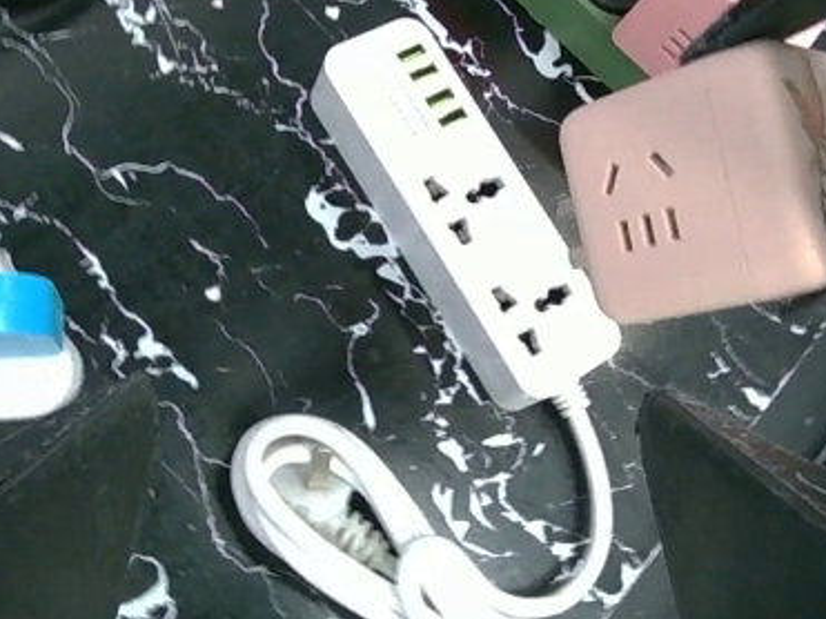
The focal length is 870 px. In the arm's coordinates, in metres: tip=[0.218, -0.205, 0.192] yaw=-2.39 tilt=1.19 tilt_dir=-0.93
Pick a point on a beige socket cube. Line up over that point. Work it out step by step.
Beige socket cube: pixel (724, 185)
Spot straight below the gripper: (285, 478)
Gap right in the image ≈ 0.075 m
Gap up in the image ≈ 0.053 m
Image right, in the arm's axes = (cos(yaw), sin(yaw)) = (cos(-2.39), sin(-2.39)) = (-0.731, -0.683)
Image up, in the arm's axes = (-sin(yaw), cos(yaw)) = (0.683, -0.731)
Move = gap right × image right + gap up × image up = 0.075 × (-0.731, -0.683) + 0.053 × (0.683, -0.731) = (-0.019, -0.090) m
Target = tip + move = (0.218, -0.205) + (-0.019, -0.090) = (0.199, -0.295) m
Distance to move = √((-0.019)² + (-0.090)²) = 0.092 m
Lined up before moving (within 0.02 m)? 0.092 ≥ 0.02, so no
